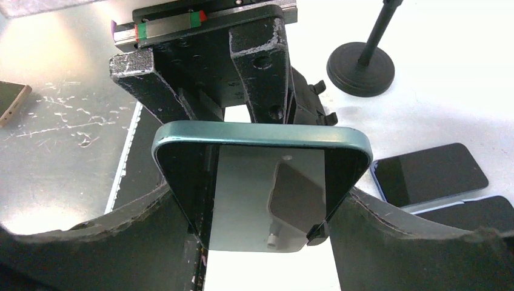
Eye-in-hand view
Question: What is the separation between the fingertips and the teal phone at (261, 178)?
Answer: About 5.5 centimeters.

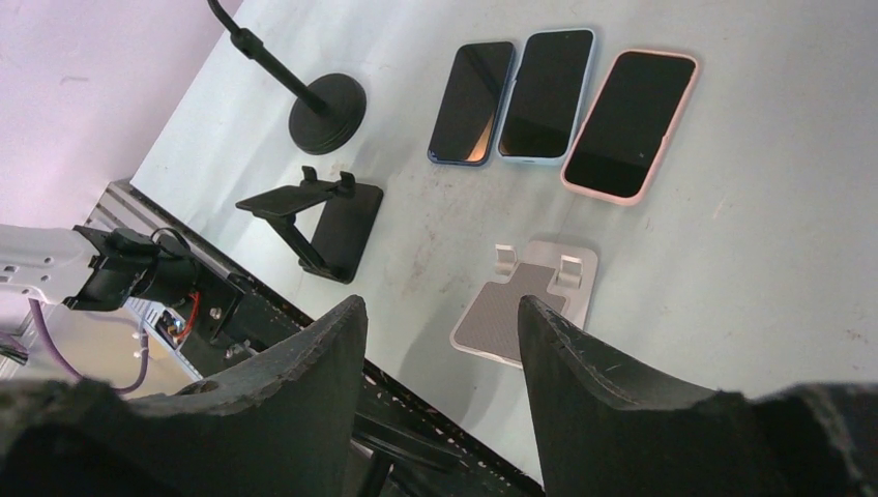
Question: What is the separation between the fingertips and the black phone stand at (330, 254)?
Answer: About 37.4 centimeters.

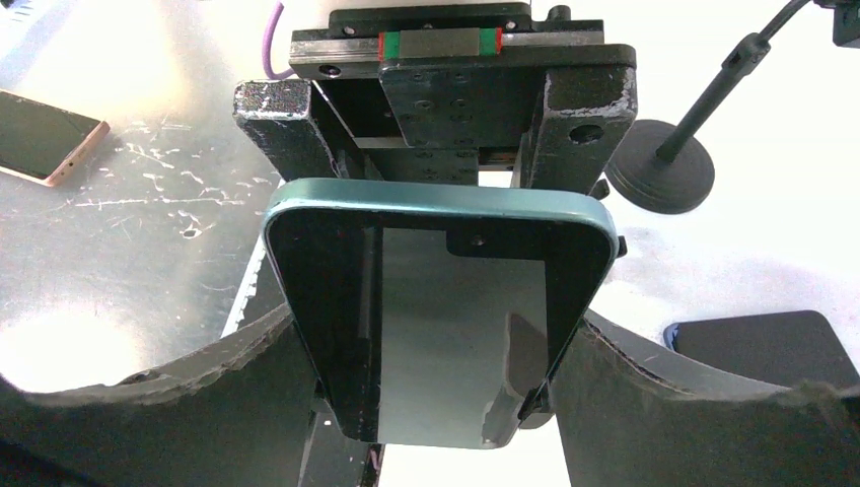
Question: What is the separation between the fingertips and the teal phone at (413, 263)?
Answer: About 6.1 centimeters.

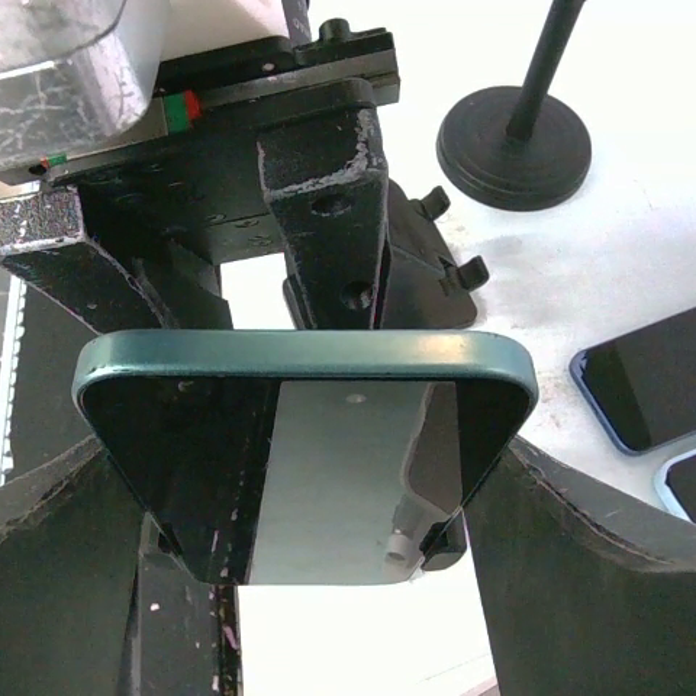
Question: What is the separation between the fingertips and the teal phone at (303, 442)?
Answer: About 4.9 centimeters.

